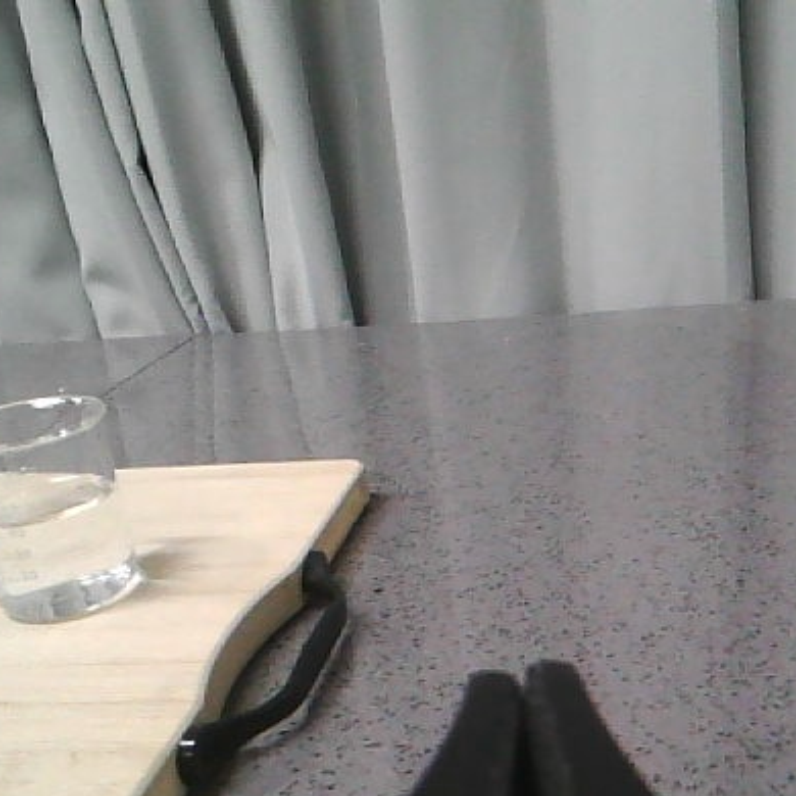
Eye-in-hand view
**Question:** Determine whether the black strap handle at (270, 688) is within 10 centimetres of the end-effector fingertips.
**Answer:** Nope.

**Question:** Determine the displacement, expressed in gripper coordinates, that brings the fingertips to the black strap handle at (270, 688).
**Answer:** Left 7.7 centimetres, down 9.6 centimetres and forward 16.0 centimetres.

